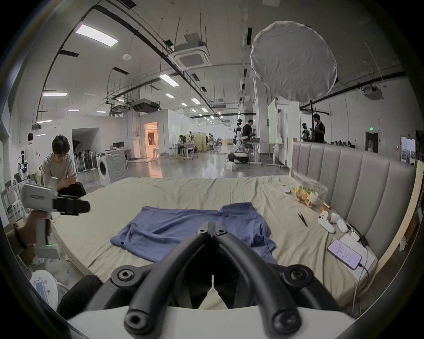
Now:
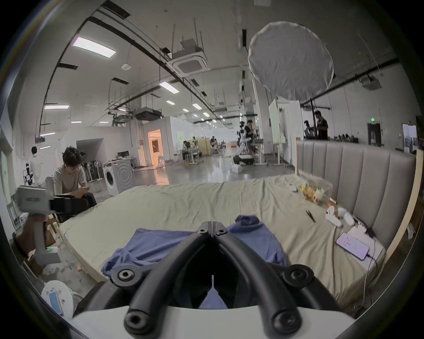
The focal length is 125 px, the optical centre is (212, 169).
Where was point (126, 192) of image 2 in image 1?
[117, 183]
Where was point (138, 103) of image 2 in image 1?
[137, 94]
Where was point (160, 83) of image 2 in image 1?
[160, 75]
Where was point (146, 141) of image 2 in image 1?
[142, 133]
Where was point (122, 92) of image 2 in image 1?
[121, 82]
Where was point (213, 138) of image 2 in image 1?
[209, 134]
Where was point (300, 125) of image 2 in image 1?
[298, 127]
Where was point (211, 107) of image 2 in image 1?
[210, 103]
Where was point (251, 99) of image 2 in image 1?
[250, 98]
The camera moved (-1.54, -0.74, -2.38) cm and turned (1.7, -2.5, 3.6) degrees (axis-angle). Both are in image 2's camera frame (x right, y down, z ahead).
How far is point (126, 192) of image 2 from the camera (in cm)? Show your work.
Same point in image 1: (117, 183)
Lens distortion: too large to triangulate
Depth ≈ 124.3 cm
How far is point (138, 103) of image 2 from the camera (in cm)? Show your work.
Same point in image 1: (137, 94)
Lens distortion: too large to triangulate
Depth ≈ 659.1 cm
